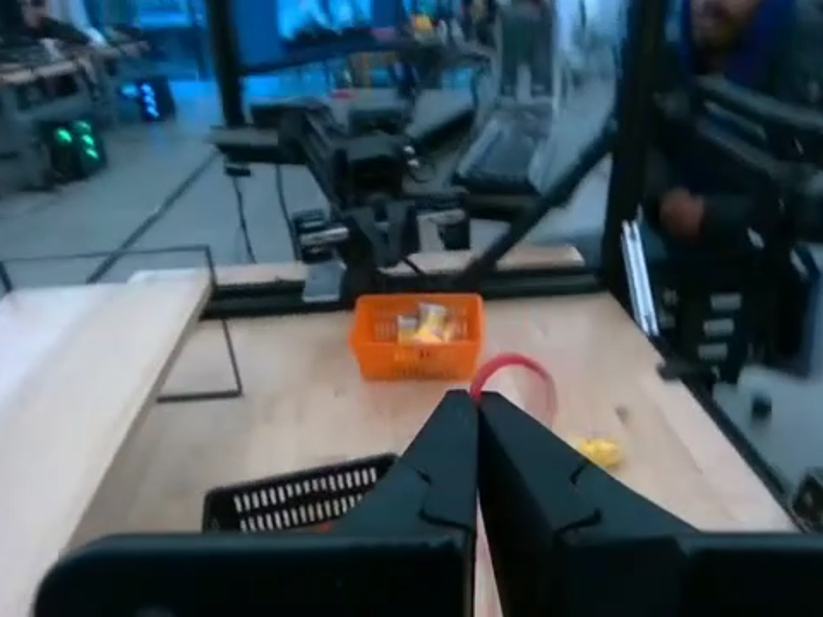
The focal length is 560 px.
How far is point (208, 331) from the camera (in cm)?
77.6
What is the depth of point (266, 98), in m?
1.130
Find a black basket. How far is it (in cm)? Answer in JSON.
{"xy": [299, 499], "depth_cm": 46.1}
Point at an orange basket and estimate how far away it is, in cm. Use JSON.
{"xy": [390, 360], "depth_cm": 63.4}
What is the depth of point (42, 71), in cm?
358.4
